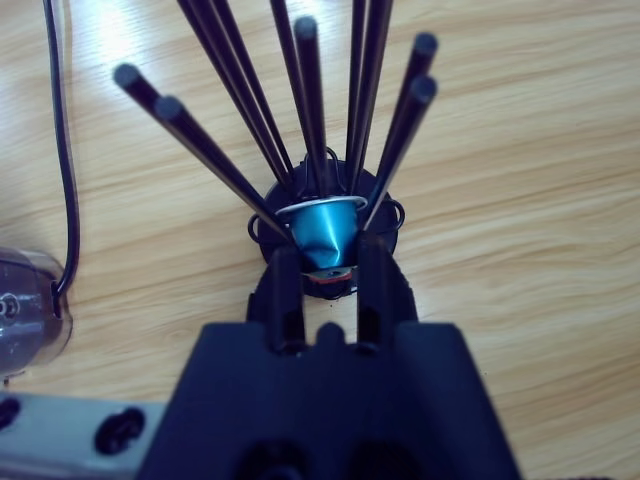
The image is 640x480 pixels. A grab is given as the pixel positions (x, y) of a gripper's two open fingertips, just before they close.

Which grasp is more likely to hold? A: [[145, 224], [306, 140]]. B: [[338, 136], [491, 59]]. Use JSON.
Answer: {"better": "A", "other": "misses"}

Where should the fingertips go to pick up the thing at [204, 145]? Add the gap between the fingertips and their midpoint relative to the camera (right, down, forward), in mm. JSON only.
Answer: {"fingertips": [[183, 211], [256, 128]], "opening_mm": 28, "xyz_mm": [-27, -21, 74]}

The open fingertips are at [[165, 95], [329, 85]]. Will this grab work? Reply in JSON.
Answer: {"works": true}

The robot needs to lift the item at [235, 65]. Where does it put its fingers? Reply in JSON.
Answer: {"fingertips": [[207, 81], [298, 96]]}

